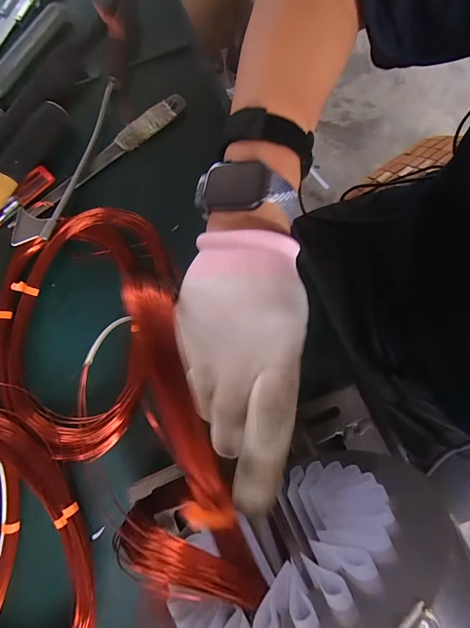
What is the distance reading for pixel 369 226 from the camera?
1.448ft

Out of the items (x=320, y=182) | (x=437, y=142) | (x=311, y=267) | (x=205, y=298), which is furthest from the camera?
(x=320, y=182)

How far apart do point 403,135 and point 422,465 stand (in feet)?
4.047

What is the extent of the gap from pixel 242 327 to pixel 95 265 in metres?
0.197

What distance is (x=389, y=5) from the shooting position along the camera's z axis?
0.211 metres

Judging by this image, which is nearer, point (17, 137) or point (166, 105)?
point (17, 137)

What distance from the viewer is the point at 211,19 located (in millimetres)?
816

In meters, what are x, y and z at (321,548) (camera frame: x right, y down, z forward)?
(0.034, 0.095, 0.150)

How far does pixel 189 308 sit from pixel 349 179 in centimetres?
121.5

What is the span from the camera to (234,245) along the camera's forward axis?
0.686 feet

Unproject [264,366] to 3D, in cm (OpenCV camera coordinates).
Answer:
(1.4, 2.5, 17.0)

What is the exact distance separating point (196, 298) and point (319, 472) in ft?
0.411

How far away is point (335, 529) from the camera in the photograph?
6.20 inches

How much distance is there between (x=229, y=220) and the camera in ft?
0.713

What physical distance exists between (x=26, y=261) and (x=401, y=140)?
1.412 meters

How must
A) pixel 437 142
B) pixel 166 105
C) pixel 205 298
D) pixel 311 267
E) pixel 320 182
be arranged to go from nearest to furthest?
1. pixel 205 298
2. pixel 166 105
3. pixel 311 267
4. pixel 437 142
5. pixel 320 182

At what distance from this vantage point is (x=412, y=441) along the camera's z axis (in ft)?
1.573

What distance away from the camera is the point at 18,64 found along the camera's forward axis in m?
0.297

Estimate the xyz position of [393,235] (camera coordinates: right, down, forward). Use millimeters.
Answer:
(202, -104, 439)

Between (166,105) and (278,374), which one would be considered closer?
(278,374)

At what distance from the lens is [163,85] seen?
327 millimetres

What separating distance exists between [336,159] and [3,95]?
3.740ft

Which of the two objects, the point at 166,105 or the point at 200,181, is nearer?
the point at 200,181
